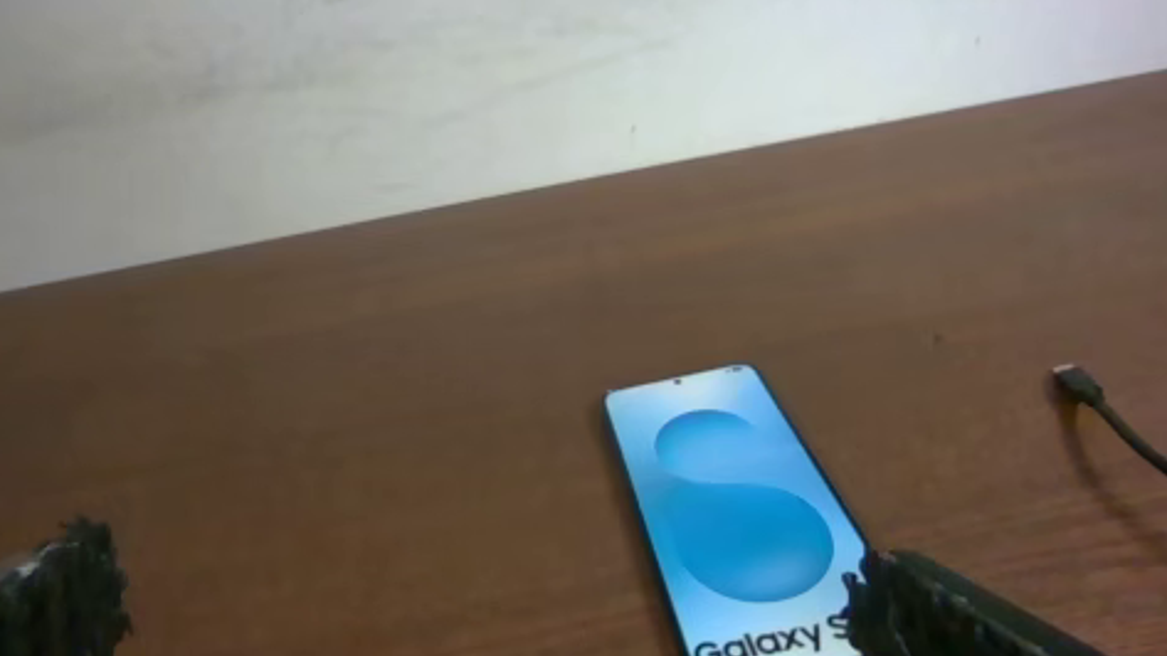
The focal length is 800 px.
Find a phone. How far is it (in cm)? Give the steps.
Position in the image: (756, 538)
Edge pixels: (655, 558), (838, 499)
Size in the image = √((838 - 655)² + (558 - 499)²) = 192 px
True size ≈ 7.4 cm
Depth = focal length · true size / size in the image = 800 · 7.4 / 192 = 30.8 cm
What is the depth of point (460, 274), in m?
0.527
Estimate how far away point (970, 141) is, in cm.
56.5
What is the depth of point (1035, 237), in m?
0.447
